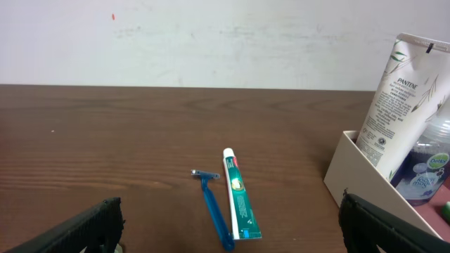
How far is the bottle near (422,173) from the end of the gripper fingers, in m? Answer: 0.296
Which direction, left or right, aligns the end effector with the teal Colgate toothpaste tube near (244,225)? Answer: right
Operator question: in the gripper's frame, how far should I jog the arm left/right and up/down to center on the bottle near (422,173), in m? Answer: right: 0.236 / down: 0.097
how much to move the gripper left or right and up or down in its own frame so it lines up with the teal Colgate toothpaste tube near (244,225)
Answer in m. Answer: right: 0.021 / down: 0.147
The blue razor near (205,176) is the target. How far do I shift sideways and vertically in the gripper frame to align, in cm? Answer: left: 3.0 / down: 14.0
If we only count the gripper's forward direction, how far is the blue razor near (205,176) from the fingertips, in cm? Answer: 19.9
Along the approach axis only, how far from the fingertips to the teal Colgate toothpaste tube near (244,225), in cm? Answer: 11.6
